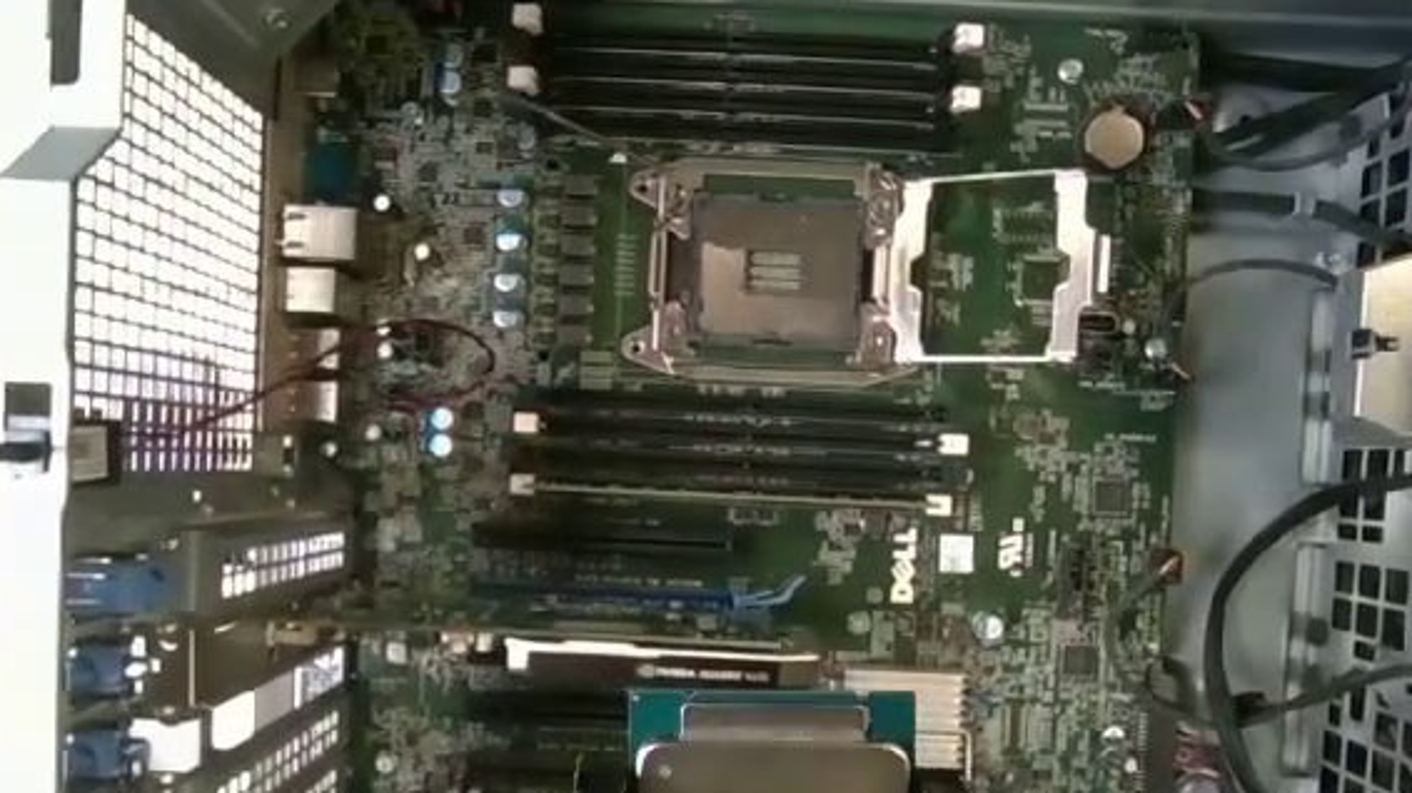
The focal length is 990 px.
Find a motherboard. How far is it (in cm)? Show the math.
Location: (762, 377)
Edges: (345, 448), (1171, 448)
Span in the image = 1171 - 345 = 826 px
Actual span ≈ 29.0 cm
Distance = focal length * actual span / span in the image = 990 * 29.0 / 826 = 34.8 cm
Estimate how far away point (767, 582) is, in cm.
34.8
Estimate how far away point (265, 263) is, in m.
0.310
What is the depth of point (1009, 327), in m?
0.344
